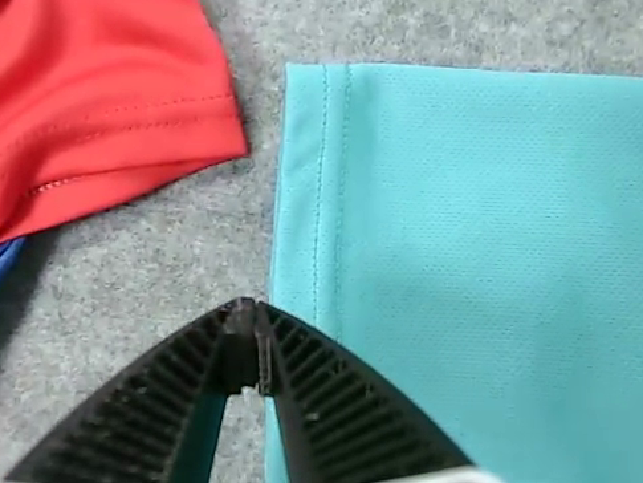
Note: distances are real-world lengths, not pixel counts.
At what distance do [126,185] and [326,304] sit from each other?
2.66 inches

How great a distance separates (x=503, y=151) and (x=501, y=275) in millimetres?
36

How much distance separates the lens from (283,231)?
0.586 ft

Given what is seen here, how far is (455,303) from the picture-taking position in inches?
6.88

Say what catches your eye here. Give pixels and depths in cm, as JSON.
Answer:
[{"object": "red shirt", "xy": [25, 72], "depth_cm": 16.1}]

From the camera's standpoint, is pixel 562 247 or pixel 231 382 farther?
pixel 562 247

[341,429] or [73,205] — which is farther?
[73,205]

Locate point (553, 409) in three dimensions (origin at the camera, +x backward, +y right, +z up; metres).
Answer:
(-0.170, 0.062, -0.045)

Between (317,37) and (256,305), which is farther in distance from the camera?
(317,37)

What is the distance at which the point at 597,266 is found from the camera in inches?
6.89

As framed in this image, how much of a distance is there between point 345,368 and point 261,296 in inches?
2.83

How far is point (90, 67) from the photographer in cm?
16.4

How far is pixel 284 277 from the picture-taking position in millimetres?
177

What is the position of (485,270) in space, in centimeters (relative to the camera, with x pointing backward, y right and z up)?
(-17.6, 4.6, -0.8)

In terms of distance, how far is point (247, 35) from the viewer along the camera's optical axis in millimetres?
187

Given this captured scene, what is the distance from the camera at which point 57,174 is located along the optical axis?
165mm

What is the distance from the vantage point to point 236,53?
0.612ft

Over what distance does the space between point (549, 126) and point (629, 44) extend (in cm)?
3.5
